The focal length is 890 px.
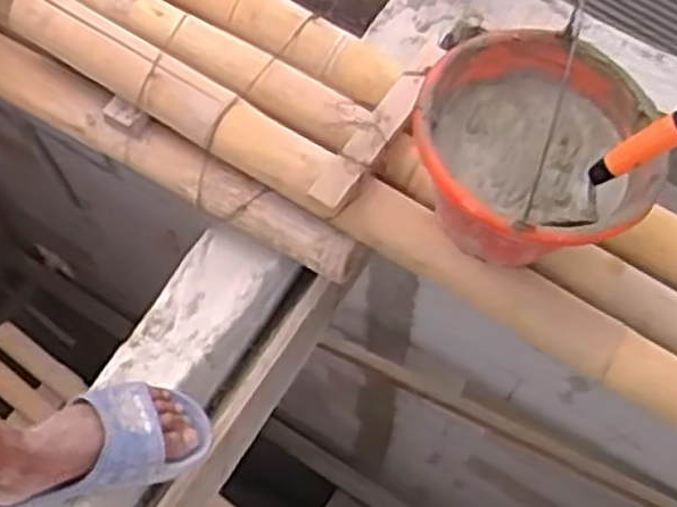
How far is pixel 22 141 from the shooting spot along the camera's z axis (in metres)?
2.804

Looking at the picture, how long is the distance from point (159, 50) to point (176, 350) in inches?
14.06

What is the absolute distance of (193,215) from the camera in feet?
8.526

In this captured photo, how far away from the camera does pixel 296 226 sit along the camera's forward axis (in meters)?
1.048

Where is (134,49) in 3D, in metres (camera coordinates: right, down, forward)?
(-0.238, -0.239, 1.044)

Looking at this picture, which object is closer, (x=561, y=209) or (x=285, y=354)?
(x=561, y=209)

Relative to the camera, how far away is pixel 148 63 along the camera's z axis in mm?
1035

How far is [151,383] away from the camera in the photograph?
103.8cm

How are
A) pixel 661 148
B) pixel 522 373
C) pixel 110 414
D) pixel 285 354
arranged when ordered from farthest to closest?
pixel 522 373 → pixel 285 354 → pixel 110 414 → pixel 661 148

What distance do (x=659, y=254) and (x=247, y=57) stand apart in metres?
0.538

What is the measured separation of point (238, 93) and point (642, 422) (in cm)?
144.3

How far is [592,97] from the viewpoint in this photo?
3.077 feet

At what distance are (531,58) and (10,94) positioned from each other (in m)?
0.649

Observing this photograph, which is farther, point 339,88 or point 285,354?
point 285,354

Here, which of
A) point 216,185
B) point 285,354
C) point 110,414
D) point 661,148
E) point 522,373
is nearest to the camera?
point 661,148

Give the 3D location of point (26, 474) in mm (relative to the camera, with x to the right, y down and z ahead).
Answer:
(-312, 221, 895)

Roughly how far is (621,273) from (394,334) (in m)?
1.385

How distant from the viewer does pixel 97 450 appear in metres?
0.932

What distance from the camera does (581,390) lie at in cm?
208.7

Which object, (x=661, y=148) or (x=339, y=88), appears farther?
(x=339, y=88)

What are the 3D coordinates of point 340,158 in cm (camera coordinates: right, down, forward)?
(0.3, -10.5, 98.8)

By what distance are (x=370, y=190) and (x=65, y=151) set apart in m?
1.889

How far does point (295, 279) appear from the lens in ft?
3.766
